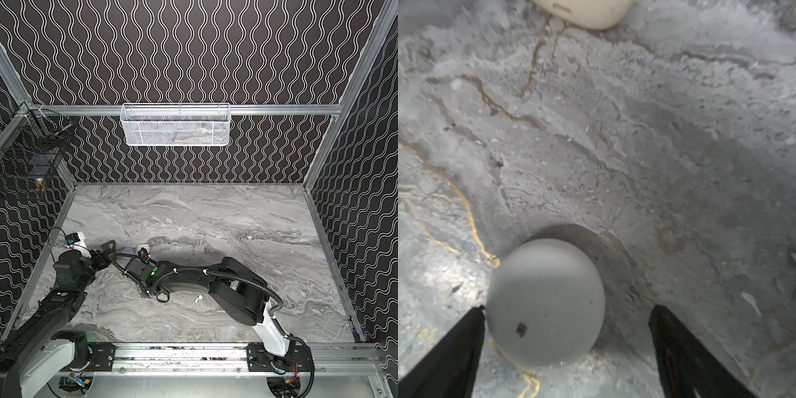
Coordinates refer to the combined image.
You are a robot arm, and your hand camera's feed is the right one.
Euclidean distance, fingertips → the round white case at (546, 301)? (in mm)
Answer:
16
